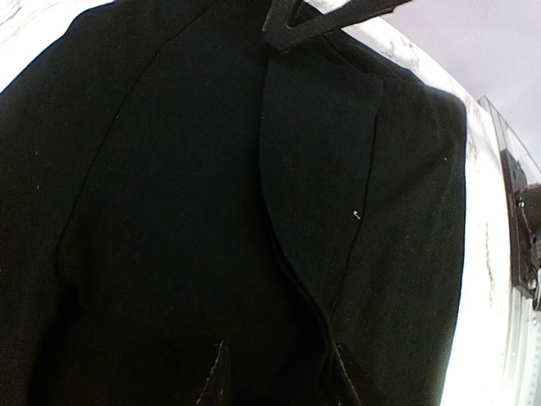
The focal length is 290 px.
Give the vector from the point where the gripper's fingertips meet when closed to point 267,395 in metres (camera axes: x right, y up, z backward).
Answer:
(-0.004, -0.022, -0.005)

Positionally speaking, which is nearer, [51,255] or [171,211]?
[51,255]

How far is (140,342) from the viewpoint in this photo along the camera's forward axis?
9.0 cm

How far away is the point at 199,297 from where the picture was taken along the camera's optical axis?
0.10 meters

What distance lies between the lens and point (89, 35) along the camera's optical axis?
4.22 inches

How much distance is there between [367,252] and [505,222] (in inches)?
8.53

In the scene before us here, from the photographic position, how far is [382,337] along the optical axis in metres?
0.13

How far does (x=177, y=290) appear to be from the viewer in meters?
0.10

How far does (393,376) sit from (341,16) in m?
0.19

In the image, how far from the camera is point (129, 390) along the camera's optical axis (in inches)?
3.20

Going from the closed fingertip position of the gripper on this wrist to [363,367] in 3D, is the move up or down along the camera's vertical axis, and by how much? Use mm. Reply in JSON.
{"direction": "down", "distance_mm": 23}

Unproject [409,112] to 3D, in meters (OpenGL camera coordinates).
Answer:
(0.106, 0.076, -0.201)

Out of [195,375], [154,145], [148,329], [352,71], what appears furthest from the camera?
[352,71]

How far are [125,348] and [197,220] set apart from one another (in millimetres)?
59

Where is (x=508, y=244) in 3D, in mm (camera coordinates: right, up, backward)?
(240, -36, -225)

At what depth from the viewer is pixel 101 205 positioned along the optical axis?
0.10m

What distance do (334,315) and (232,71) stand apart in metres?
0.14

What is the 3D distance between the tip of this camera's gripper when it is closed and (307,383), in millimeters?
26

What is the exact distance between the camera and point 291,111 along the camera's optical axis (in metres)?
0.15

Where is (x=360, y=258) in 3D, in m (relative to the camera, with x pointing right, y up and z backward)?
(0.043, -0.025, -0.138)

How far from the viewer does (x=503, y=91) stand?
333 millimetres

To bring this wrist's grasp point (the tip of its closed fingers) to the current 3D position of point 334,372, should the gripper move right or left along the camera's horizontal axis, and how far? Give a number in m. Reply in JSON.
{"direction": "right", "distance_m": 0.017}

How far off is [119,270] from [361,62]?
0.721ft

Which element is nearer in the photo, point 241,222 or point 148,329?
point 148,329

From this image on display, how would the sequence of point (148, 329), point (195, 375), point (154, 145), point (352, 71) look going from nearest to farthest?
point (195, 375) → point (148, 329) → point (154, 145) → point (352, 71)

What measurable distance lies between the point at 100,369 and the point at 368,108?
20.7 centimetres

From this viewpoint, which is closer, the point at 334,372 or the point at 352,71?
the point at 334,372
